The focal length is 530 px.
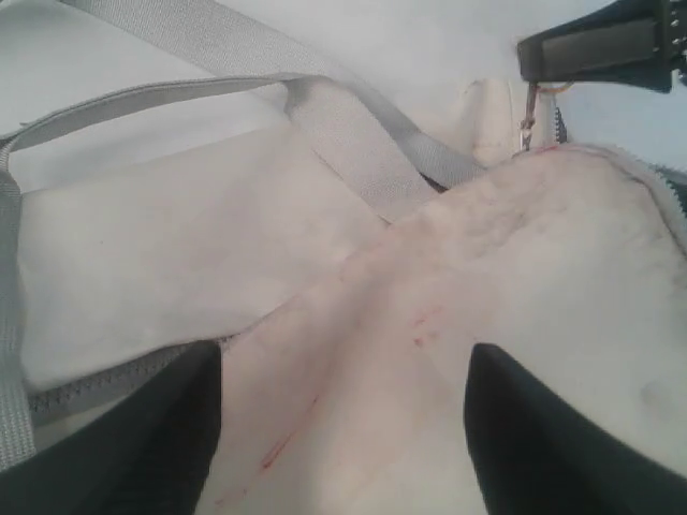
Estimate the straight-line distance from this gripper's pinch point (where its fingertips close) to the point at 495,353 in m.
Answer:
0.03

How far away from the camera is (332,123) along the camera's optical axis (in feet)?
0.99

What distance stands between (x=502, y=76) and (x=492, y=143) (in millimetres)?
85

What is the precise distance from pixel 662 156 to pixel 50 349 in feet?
1.66

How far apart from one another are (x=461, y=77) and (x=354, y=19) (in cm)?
9.3

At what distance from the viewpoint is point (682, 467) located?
0.24 metres

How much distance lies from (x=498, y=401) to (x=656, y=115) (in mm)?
522

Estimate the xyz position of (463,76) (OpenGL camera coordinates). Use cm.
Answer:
(9.5, 12.3, -41.5)

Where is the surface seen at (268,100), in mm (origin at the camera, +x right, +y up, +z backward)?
(-43, 79, -315)

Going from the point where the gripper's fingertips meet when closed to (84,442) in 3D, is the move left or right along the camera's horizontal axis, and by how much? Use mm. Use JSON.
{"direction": "left", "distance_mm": 38}

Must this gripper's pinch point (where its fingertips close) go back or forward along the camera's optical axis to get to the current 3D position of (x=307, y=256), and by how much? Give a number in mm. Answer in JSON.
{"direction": "forward", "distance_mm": 138}

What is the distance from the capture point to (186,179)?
0.26 m

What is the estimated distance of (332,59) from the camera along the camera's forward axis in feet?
1.16

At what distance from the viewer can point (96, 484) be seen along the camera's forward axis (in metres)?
0.06

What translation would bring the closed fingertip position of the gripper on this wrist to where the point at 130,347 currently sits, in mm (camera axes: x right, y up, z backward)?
(-83, -12, -86)

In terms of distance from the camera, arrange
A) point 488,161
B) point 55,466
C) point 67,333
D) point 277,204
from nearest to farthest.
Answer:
point 55,466, point 67,333, point 277,204, point 488,161

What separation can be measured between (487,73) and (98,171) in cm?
31.1

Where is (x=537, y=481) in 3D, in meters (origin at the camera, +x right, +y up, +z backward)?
(0.031, -0.039, -0.084)

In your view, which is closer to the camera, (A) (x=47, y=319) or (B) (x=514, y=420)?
(B) (x=514, y=420)

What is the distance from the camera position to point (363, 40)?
1.261 ft

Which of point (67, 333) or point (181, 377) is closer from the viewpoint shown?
point (181, 377)

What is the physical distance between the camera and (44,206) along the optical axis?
22.9 cm

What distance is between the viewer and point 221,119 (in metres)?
0.30

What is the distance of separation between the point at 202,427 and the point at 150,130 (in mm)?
209

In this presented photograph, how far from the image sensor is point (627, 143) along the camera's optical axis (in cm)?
47.1

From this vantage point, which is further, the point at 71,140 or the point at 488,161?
the point at 488,161

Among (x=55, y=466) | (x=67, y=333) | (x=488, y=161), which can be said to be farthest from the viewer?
(x=488, y=161)
